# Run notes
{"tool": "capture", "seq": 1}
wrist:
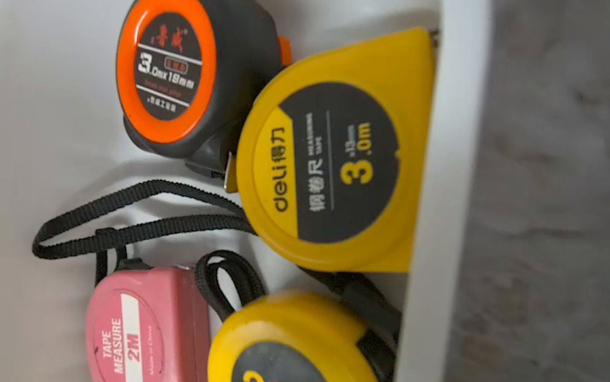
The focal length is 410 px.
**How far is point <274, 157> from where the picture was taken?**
4.5 inches.

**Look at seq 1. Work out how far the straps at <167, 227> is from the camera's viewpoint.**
5.9 inches.

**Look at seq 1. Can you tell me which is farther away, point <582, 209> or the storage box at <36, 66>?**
The storage box at <36, 66>.

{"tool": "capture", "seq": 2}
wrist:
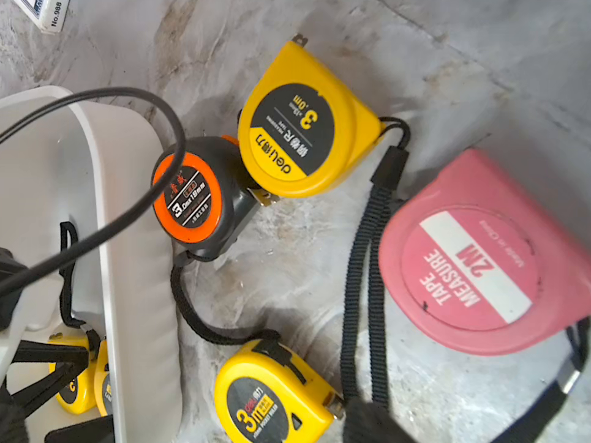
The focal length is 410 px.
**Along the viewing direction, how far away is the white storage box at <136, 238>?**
8.5 inches.

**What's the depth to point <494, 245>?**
6.4 inches.

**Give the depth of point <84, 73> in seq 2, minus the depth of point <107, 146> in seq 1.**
4.1 inches.

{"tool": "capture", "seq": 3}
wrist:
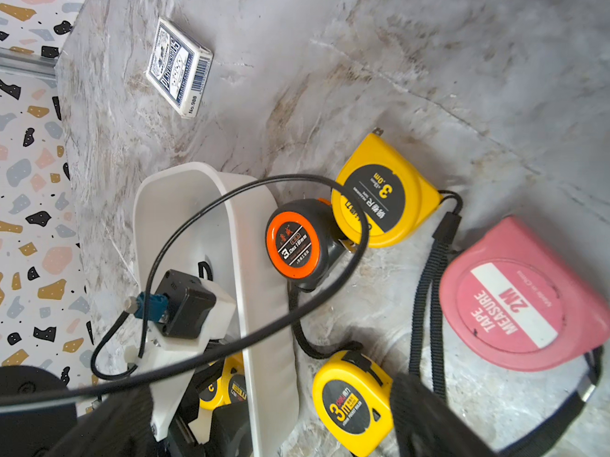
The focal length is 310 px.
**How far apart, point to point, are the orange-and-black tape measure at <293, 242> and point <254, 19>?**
7.4 inches.

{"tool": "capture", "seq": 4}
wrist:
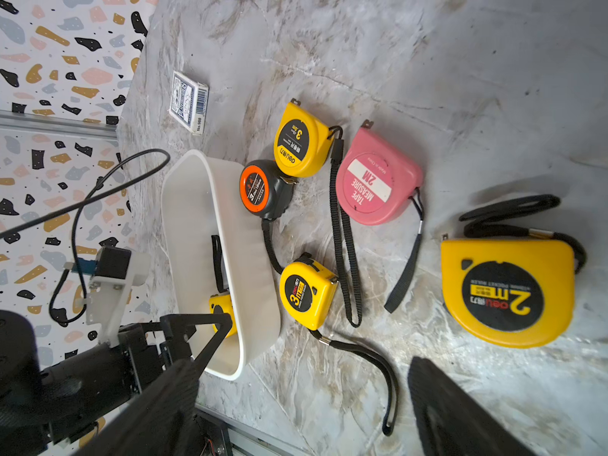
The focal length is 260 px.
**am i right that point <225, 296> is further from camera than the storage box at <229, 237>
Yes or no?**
Yes.

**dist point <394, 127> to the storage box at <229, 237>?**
7.1 inches.

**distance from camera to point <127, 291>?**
10.1 inches.

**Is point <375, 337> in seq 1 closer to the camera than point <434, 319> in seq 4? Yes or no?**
Yes.

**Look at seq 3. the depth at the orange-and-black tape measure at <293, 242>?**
8.5 inches.

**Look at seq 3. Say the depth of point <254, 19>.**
10.3 inches.

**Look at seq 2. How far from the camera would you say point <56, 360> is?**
10.2 inches.

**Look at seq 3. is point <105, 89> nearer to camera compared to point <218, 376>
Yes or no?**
No.

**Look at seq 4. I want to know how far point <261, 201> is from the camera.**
10.2 inches.

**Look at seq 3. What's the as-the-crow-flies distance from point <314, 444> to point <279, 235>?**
7.0 inches.

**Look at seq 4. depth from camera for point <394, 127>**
7.6 inches.

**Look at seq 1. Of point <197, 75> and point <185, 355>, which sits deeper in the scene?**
Point <185, 355>.

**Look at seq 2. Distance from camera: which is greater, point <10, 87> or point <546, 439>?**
Point <10, 87>.

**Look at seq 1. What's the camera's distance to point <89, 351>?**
6.2 inches.

